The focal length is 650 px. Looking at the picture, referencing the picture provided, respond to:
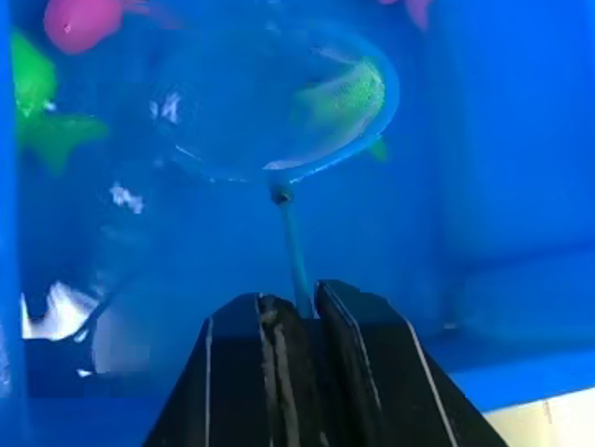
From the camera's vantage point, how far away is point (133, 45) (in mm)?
185

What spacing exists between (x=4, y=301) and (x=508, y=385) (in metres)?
0.122

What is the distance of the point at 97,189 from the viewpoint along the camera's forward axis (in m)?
0.173

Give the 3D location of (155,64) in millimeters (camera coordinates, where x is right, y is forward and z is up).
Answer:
(-41, 187, 46)

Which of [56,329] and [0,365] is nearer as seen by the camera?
[0,365]

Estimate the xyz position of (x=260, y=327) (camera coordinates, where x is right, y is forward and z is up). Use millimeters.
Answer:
(-4, 74, -12)

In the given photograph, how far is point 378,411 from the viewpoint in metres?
0.062

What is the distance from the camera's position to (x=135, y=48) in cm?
18.5

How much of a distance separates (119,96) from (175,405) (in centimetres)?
13.4

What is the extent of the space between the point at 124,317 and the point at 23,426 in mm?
68

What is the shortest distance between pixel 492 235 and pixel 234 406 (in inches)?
7.33

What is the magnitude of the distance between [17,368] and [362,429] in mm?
69

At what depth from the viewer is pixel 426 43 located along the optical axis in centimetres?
24.4

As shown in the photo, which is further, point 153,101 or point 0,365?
point 153,101

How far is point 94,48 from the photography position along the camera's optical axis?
17.9 centimetres

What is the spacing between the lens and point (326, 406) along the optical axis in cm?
6.6

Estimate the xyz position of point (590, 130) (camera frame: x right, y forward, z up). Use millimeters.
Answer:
(91, 209, 29)

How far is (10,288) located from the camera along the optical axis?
105 mm

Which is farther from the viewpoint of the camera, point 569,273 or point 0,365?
point 569,273

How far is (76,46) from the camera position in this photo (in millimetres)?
175

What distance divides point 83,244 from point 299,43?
0.095 metres
